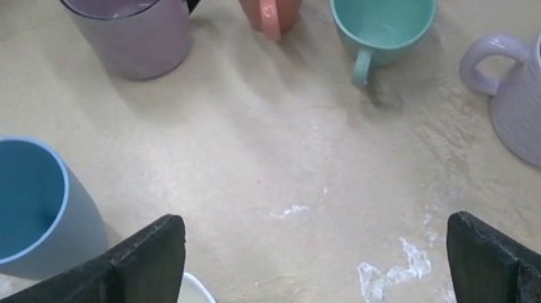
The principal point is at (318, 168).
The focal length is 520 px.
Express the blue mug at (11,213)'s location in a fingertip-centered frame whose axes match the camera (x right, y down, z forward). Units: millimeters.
(-206, 15, 195)
